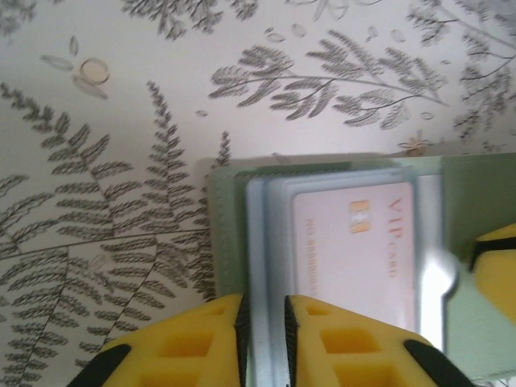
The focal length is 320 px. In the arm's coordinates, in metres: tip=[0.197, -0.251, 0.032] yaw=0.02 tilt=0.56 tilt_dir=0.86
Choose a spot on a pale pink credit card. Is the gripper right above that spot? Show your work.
Pale pink credit card: pixel (355, 251)
Going straight down, the gripper lands at: (252, 295)
Error right in the picture ≈ 0.038 m
Error up in the picture ≈ 0.012 m
Picture right, in the arm's axes = (cos(yaw), sin(yaw)) = (cos(0.02), sin(0.02)) = (1.000, 0.020)
Picture up, in the arm's axes = (-sin(yaw), cos(yaw)) = (-0.020, 1.000)
Move = error right × picture right + error up × picture up = 0.038 × (1.000, 0.020) + 0.012 × (-0.020, 1.000) = (0.038, 0.013) m
Goal = tip + move = (0.197, -0.251) + (0.038, 0.013) = (0.235, -0.238) m
Length of the move = √(0.038² + 0.013²) = 0.040 m
Lined up (within 0.02 m)? 0.040 ≥ 0.02, so no
